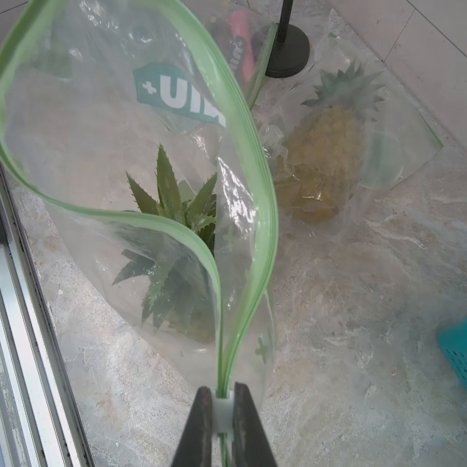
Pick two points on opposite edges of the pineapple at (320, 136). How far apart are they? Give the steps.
True size: about 9.5 cm
Edges: (295, 128), (364, 150)
Size in pixels = sqrt((364 - 295)^2 + (150 - 128)^2) = 72 px
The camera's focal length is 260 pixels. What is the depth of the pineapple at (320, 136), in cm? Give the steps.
Distance from the camera = focal length * true size / size in pixels = 260 * 9.5 / 72 = 34.3 cm
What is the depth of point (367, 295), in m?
0.385
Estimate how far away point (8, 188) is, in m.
0.474
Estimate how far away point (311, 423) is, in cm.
34.2
